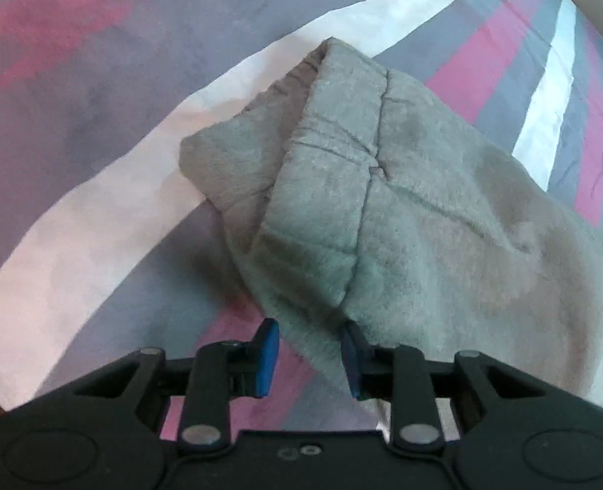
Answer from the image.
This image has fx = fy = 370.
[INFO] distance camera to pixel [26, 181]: 0.159 m
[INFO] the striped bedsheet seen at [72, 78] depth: 0.180 m
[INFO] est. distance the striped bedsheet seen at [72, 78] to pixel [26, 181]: 0.071 m
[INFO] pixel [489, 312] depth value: 0.210 m
